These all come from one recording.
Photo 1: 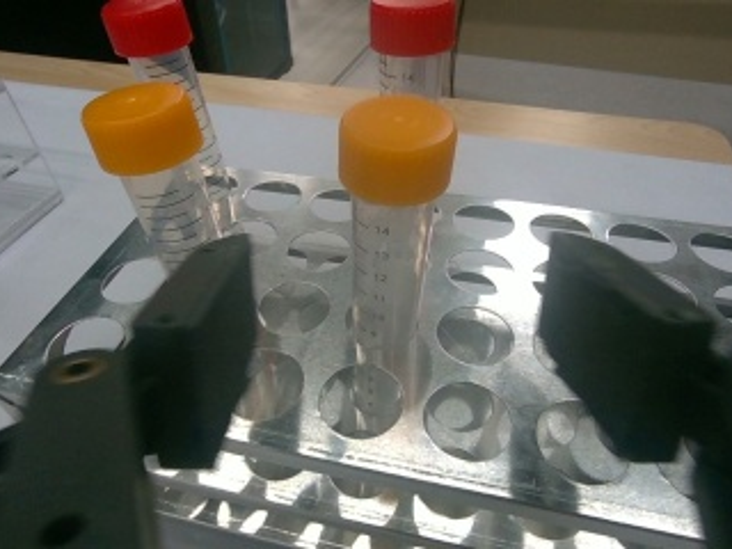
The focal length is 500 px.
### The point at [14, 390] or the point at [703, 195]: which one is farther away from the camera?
point at [703, 195]

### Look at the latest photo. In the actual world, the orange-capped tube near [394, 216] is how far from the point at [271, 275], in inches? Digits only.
2.3

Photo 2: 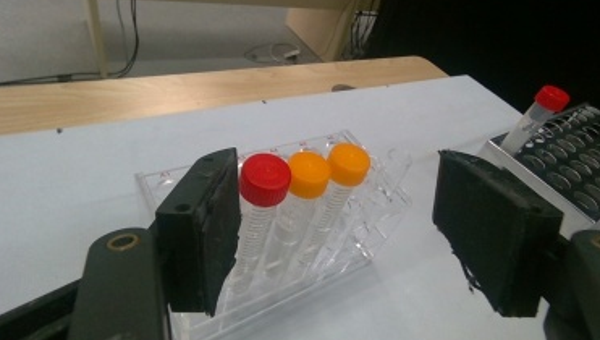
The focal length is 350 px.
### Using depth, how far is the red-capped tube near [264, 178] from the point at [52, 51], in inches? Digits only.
72.6

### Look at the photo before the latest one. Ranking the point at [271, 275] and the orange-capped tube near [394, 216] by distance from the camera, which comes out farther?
point at [271, 275]

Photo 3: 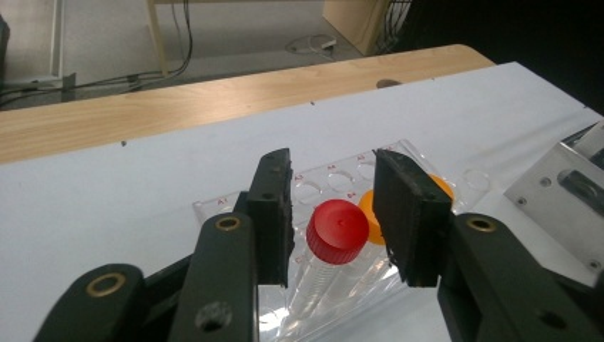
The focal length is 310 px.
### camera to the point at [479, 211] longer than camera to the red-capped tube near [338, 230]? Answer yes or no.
Yes.

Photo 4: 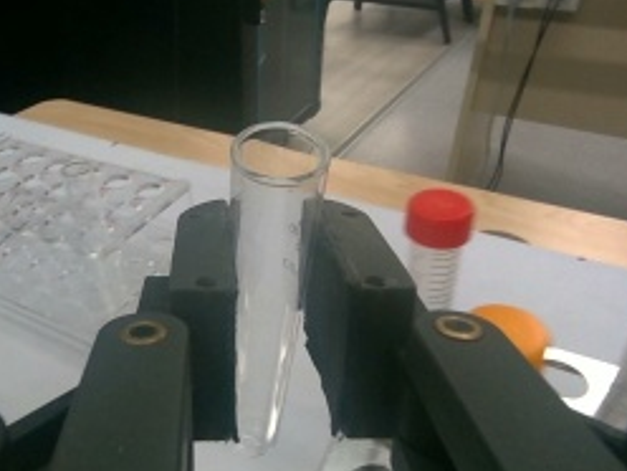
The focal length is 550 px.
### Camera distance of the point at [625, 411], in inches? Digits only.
7.6

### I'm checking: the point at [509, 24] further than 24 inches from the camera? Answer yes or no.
Yes.

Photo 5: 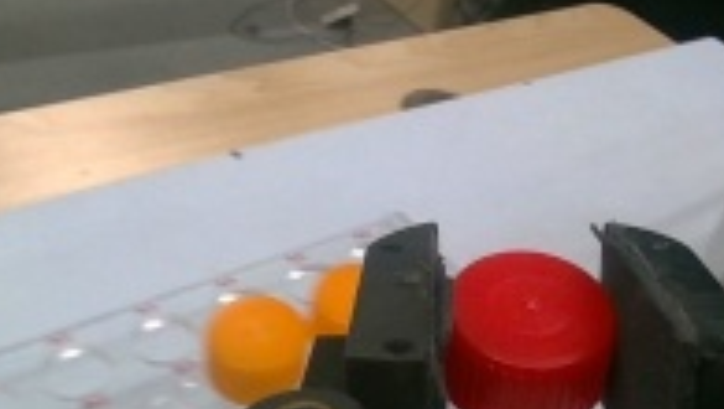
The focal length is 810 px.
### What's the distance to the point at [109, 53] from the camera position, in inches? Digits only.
71.8

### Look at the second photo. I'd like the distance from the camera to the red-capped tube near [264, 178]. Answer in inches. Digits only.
5.5

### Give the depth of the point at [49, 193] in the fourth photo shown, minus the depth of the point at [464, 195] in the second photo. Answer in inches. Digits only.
8.5

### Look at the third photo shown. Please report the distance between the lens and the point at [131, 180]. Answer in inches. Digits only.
10.1

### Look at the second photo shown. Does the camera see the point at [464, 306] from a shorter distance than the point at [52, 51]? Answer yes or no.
Yes.

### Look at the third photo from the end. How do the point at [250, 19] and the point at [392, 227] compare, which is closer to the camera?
point at [392, 227]

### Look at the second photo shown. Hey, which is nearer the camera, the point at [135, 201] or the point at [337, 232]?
point at [337, 232]

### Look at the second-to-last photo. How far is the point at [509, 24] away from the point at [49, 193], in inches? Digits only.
52.8

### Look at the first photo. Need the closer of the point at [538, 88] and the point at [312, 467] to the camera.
point at [312, 467]

